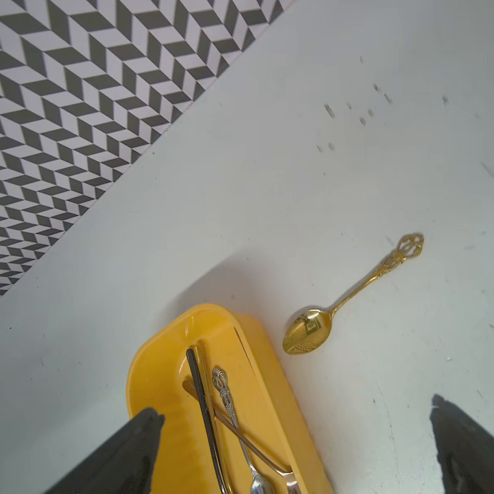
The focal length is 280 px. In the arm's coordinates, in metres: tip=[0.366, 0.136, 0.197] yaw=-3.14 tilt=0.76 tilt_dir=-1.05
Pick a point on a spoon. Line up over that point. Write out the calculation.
Spoon: pixel (306, 335)
Spot straight below the gripper: (362, 349)
Offset right in the picture ≈ -0.052 m
Offset up in the picture ≈ 0.010 m
Picture right, in the arm's axes = (cos(yaw), sin(yaw)) = (cos(-3.14), sin(-3.14)) = (-1.000, -0.002)
Picture up, in the arm's axes = (-sin(yaw), cos(yaw)) = (0.002, -1.000)
Move = offset right × picture right + offset up × picture up = -0.052 × (-1.000, -0.002) + 0.010 × (0.002, -1.000) = (0.052, -0.010) m
Target = tip + move = (0.366, 0.136) + (0.052, -0.010) = (0.418, 0.126) m
Distance to move = √(0.052² + (-0.010)²) = 0.053 m
Lined up already (within 0.02 m)? 0.053 ≥ 0.02, so no
